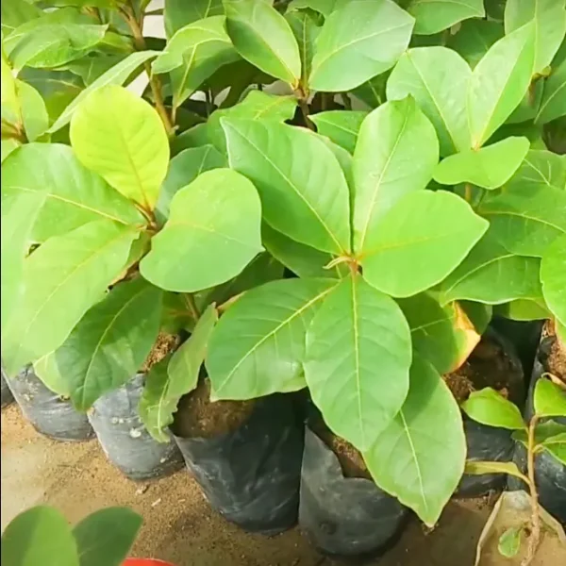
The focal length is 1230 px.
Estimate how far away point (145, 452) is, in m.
1.391
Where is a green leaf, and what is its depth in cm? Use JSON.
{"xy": [357, 360], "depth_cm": 90.0}
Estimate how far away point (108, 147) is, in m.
0.907
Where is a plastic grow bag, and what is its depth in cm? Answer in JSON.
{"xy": [252, 467], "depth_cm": 129.0}
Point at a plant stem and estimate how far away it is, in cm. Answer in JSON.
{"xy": [532, 494], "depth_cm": 107.9}
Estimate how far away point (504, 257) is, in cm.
97.8
